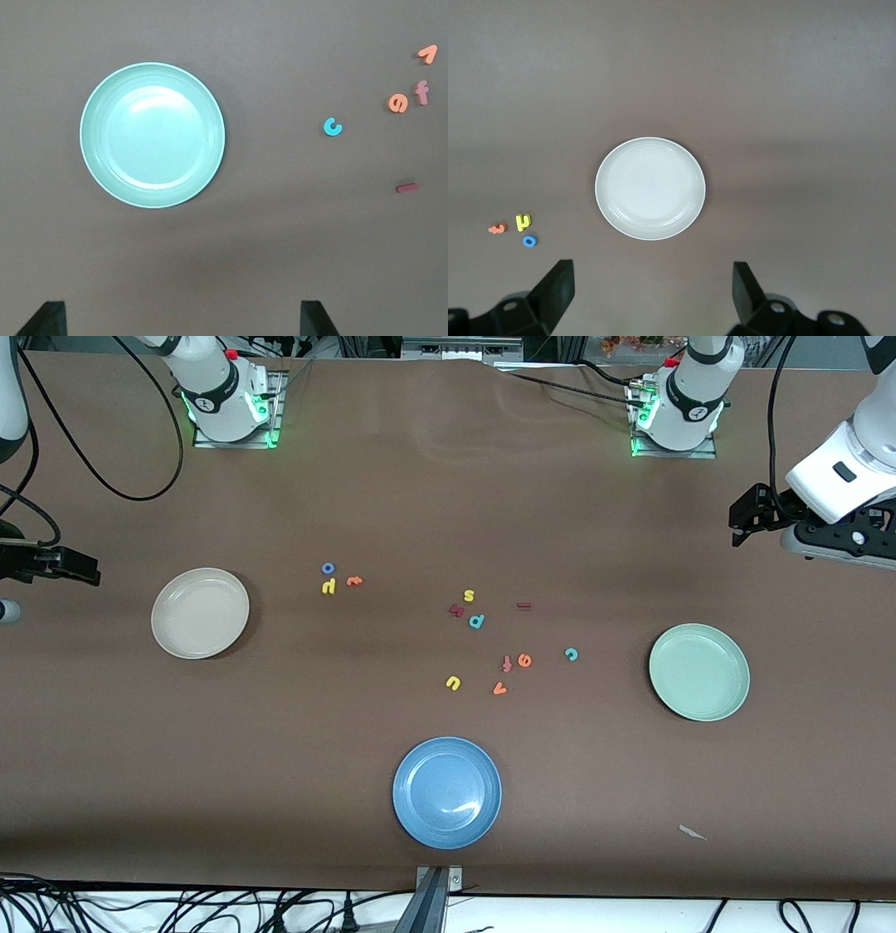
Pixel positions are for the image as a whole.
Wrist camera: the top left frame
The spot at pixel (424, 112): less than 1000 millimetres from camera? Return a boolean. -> true
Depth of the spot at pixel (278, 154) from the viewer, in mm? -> 563 millimetres
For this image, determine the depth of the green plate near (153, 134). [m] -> 0.550 metres
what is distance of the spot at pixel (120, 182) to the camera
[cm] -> 55.1 centimetres
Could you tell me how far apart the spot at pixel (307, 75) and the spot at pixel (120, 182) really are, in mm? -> 300 millimetres
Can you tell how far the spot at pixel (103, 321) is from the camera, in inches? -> 23.3 inches
